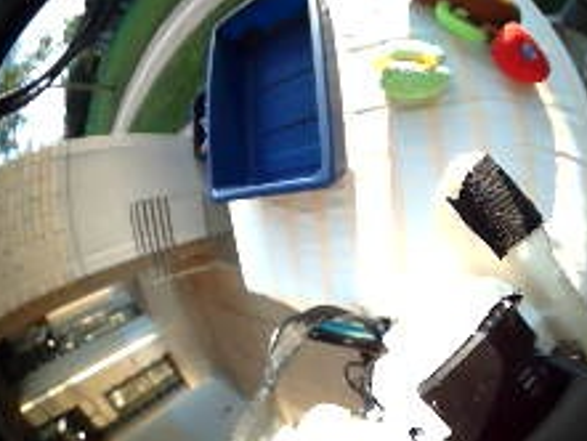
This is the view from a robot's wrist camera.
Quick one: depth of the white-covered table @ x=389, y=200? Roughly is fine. about 11 in
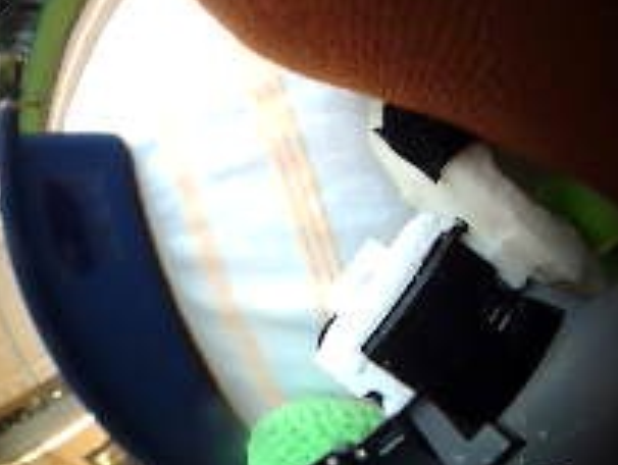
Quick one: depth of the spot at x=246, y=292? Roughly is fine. about 5 in
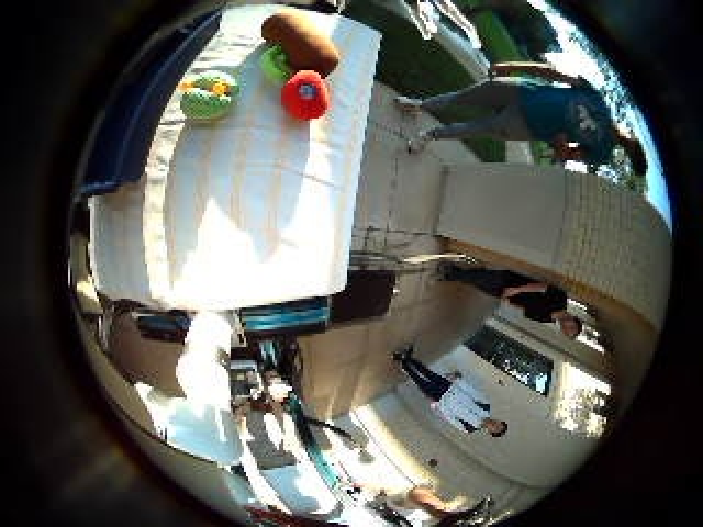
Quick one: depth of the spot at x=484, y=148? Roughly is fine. about 78 in
